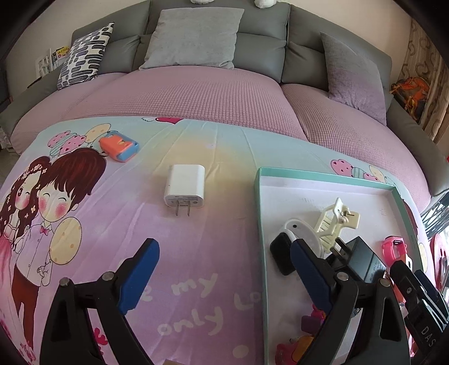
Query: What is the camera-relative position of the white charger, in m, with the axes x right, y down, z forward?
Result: (-0.040, -0.006, 0.175)
